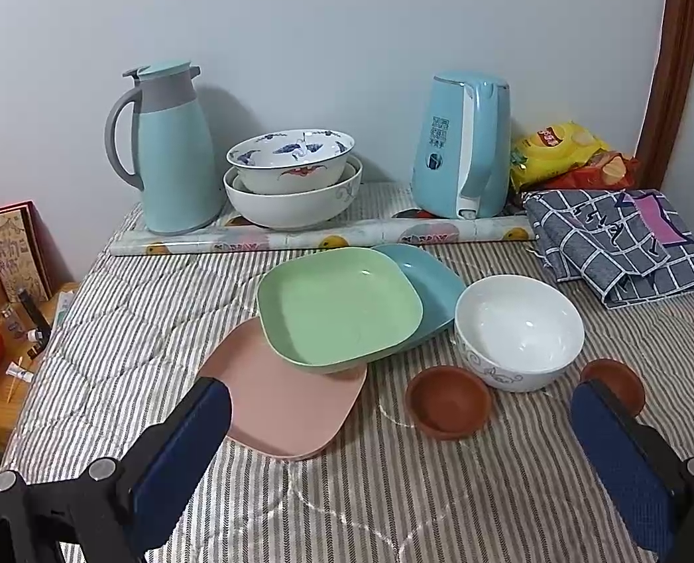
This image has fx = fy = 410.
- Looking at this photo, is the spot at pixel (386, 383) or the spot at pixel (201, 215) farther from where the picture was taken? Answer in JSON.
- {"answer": "spot at pixel (201, 215)"}
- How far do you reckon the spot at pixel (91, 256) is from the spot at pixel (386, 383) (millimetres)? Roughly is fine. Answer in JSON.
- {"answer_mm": 716}
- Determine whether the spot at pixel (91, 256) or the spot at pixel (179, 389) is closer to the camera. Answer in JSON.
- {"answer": "spot at pixel (179, 389)"}
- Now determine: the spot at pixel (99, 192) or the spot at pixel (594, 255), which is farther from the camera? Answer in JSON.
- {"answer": "spot at pixel (99, 192)"}
